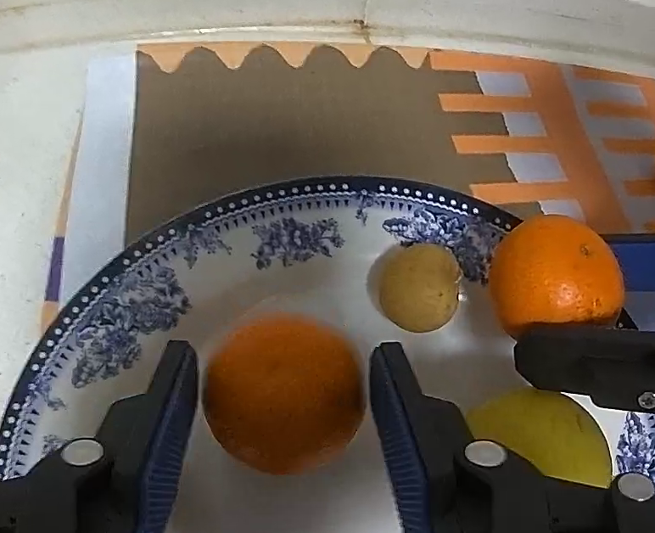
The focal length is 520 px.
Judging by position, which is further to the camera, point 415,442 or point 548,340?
point 548,340

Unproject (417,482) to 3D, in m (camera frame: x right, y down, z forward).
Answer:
(0.015, 0.036, 0.080)

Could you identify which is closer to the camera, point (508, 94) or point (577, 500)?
point (577, 500)

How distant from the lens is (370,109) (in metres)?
0.21

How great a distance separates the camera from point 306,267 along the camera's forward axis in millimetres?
167

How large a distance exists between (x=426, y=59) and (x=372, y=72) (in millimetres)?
31

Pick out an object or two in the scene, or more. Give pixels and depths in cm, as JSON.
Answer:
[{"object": "blue-patterned plate", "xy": [154, 267], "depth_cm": 15.4}]

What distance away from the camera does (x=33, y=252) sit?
16.4 cm

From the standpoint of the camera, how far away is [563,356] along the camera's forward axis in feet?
0.39

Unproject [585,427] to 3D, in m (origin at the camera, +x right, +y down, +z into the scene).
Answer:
(0.066, 0.042, 0.117)

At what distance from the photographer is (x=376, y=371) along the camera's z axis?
0.11m

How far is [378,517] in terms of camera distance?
13.8 centimetres

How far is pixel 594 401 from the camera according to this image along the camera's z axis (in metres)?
0.11

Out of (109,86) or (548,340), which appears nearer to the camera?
(548,340)

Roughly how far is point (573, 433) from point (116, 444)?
4.02 inches

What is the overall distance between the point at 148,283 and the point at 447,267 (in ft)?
0.30

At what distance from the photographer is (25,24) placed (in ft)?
0.65

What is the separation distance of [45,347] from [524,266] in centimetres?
13.6
